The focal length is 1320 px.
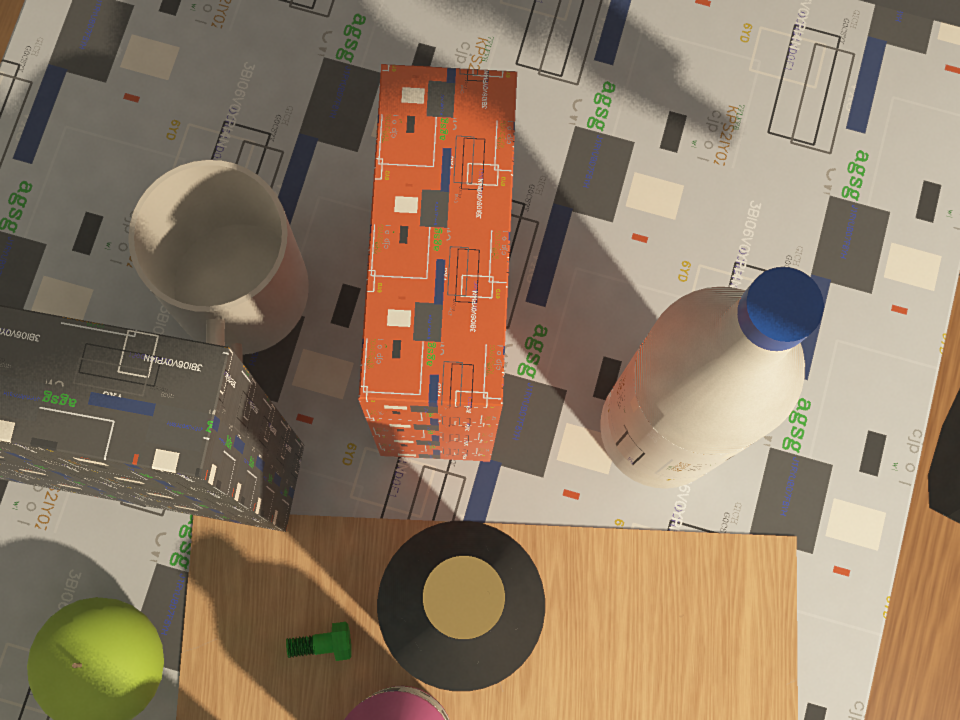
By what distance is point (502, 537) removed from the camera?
59.4 centimetres

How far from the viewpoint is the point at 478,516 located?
79.0cm

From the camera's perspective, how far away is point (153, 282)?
73.4 centimetres

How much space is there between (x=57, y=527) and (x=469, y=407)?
0.31 metres

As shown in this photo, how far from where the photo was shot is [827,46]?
85.8 cm

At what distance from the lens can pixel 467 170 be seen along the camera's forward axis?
62.8 centimetres

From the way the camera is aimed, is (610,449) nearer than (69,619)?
No

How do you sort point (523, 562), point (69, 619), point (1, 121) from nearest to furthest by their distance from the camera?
point (523, 562)
point (69, 619)
point (1, 121)

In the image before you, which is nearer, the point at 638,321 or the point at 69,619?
the point at 69,619

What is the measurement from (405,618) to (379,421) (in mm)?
132

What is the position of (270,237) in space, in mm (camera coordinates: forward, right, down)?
(819, -130, -76)

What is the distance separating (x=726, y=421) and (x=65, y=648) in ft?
1.22

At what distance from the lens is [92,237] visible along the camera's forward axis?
32.30 inches

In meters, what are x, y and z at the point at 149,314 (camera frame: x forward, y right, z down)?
(0.811, -0.203, -0.028)

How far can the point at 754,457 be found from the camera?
31.54 inches

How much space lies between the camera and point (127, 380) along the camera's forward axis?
0.52 meters

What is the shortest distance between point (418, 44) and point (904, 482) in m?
0.41

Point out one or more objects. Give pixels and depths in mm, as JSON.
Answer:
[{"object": "box", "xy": [438, 261], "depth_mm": 618}, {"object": "bottle", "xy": [711, 378], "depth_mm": 579}]
